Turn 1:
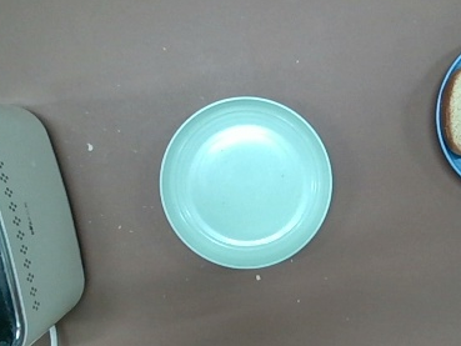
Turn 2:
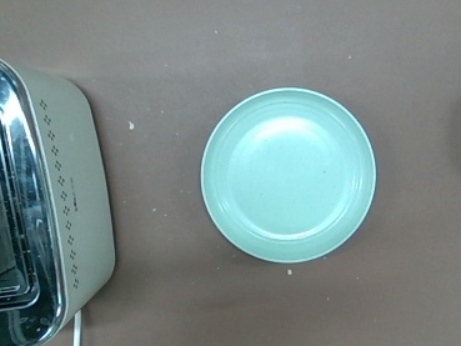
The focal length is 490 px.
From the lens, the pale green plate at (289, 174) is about 56.3 cm away.
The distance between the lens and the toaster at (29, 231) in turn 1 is 46.2 cm.
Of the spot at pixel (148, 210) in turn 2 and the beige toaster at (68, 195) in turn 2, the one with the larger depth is the spot at pixel (148, 210) in turn 2.
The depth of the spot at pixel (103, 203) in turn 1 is 58.8 cm.
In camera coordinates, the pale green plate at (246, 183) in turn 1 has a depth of 57.5 cm.
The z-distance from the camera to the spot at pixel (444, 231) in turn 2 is 56.6 cm.
